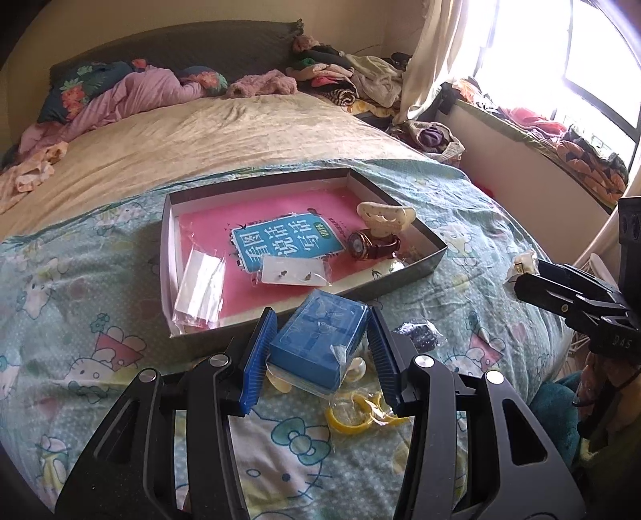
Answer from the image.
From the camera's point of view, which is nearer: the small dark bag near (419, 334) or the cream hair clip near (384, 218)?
the small dark bag
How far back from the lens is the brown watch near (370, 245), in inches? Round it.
10 inches
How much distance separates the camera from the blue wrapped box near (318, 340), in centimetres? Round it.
9 centimetres
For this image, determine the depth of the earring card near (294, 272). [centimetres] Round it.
24 centimetres
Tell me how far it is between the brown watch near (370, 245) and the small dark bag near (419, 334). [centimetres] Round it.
11 centimetres
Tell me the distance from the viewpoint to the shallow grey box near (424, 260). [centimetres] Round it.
25 centimetres
